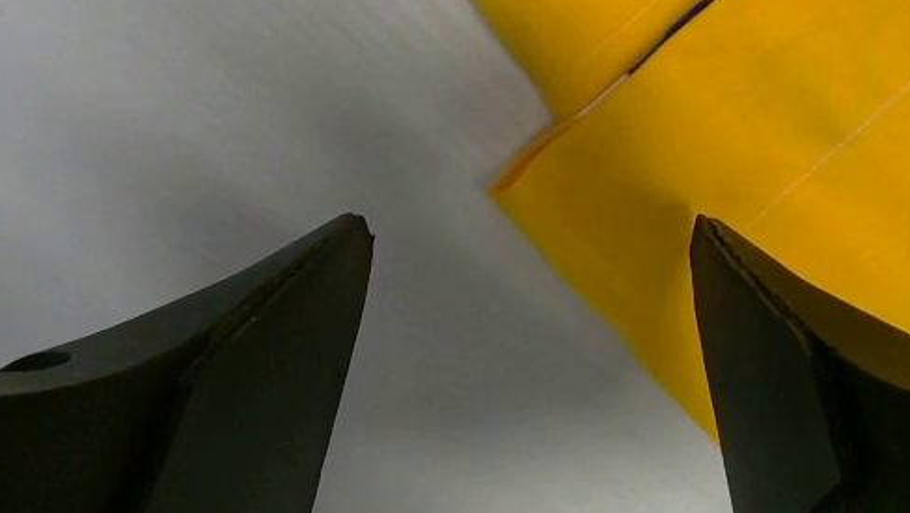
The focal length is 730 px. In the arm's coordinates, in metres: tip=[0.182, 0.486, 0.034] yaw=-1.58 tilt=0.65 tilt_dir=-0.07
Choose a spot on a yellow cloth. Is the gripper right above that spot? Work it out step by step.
Yellow cloth: pixel (909, 105)
Spot straight below the gripper: (529, 213)
Gap right in the picture ≈ 0.084 m
Gap up in the picture ≈ 0.025 m
Picture right, in the arm's axes = (cos(yaw), sin(yaw)) = (cos(-1.58), sin(-1.58)) = (-0.009, -1.000)
Picture up, in the arm's axes = (-sin(yaw), cos(yaw)) = (1.000, -0.009)
Move = gap right × picture right + gap up × picture up = 0.084 × (-0.009, -1.000) + 0.025 × (1.000, -0.009) = (0.024, -0.084) m
Target = tip + move = (0.182, 0.486) + (0.024, -0.084) = (0.206, 0.402) m
Distance to move = √(0.024² + (-0.084)²) = 0.087 m
Lined up (within 0.02 m)? 0.087 ≥ 0.02, so no
